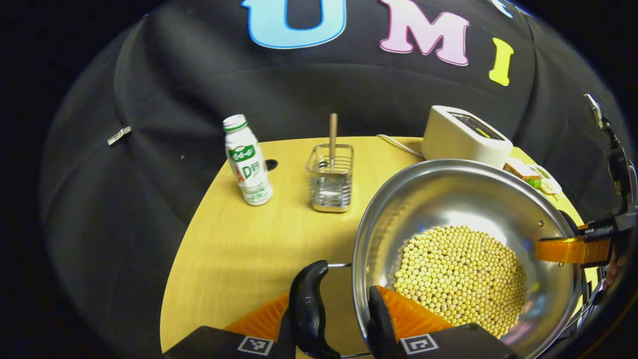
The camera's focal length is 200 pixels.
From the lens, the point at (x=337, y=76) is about 57.5 cm away.
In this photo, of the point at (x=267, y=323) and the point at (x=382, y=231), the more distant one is the point at (x=382, y=231).
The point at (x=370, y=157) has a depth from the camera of 52.8 cm.
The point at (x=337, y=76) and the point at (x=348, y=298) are 66.6 cm apart.
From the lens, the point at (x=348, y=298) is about 22.5 cm away.
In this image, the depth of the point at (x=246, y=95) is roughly 56.7 cm.
